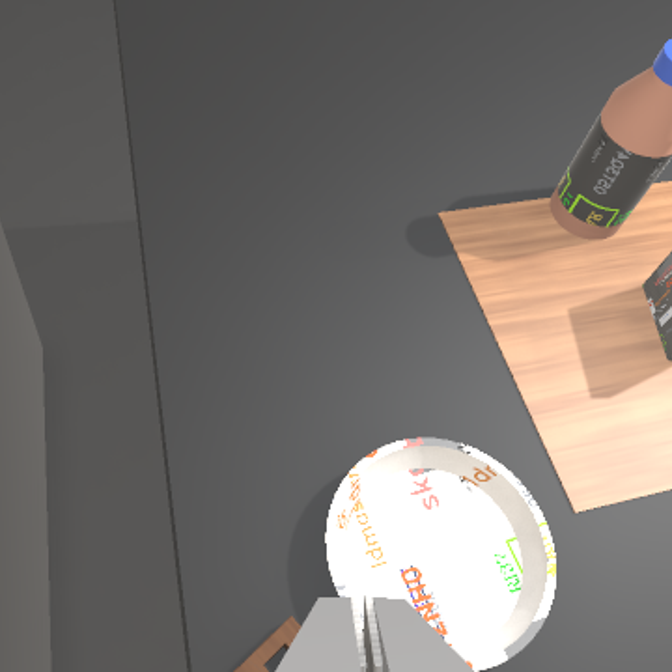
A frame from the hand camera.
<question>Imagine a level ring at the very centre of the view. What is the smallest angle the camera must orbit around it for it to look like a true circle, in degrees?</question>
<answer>33 deg</answer>
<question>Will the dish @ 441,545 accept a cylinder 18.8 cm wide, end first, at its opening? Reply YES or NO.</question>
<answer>NO</answer>
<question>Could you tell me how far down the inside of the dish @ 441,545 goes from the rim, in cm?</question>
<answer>1.5 cm</answer>
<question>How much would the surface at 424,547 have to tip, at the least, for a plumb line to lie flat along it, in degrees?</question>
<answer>90 deg</answer>
